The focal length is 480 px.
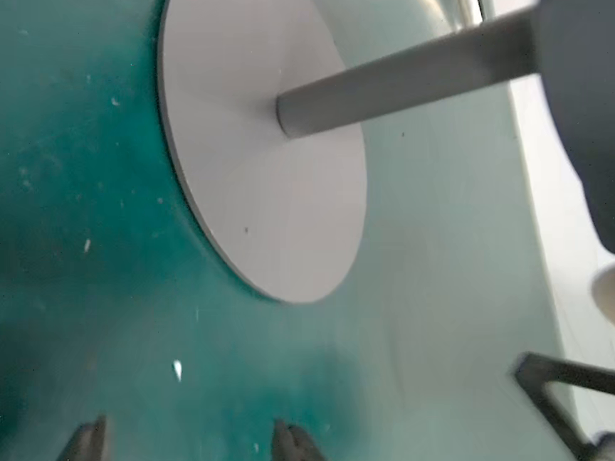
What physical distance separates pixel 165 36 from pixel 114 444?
0.107 m

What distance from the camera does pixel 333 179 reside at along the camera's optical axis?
0.218 m

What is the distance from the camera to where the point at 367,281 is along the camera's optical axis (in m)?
0.240

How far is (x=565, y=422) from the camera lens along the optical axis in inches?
10.67

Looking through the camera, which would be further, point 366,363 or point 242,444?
point 366,363

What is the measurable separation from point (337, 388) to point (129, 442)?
0.341 feet

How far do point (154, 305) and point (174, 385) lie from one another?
0.069 ft

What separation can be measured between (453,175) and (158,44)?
0.291 meters

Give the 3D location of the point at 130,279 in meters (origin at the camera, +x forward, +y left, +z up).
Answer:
(0.120, 0.046, -0.012)

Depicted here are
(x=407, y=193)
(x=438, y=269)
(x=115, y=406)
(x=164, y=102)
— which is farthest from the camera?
(x=438, y=269)

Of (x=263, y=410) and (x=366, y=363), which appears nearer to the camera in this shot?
(x=263, y=410)

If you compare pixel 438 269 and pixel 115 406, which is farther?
pixel 438 269

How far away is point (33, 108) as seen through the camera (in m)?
0.099

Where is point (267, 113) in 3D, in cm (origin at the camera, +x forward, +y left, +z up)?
(17.9, 1.6, 4.2)

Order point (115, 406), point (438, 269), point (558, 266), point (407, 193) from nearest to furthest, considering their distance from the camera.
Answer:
point (115, 406)
point (407, 193)
point (438, 269)
point (558, 266)

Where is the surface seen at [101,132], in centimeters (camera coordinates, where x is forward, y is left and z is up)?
(11.6, 5.4, 2.4)

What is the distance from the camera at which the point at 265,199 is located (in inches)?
6.78

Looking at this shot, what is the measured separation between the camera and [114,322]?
0.114 metres

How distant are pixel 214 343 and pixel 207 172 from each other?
0.049m

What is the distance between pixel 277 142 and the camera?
0.600 feet

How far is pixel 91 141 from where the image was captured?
4.45 inches

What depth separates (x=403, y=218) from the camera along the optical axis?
0.948 ft
